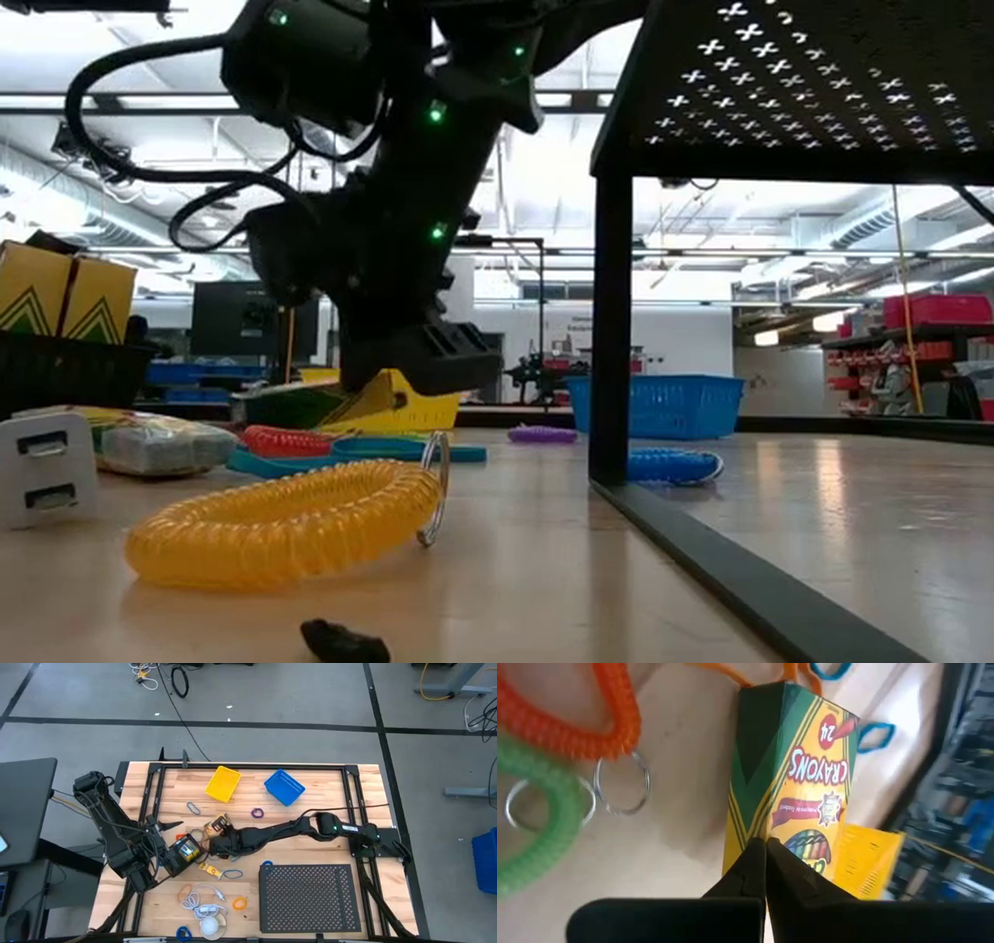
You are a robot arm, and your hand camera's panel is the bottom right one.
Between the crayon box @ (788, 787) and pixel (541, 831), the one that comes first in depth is pixel (541, 831).
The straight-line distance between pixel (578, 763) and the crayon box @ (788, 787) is 77 millimeters.
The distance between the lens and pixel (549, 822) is 82 millimeters.
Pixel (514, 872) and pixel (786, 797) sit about 99 millimeters from each other.
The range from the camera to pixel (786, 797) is 107 millimeters.
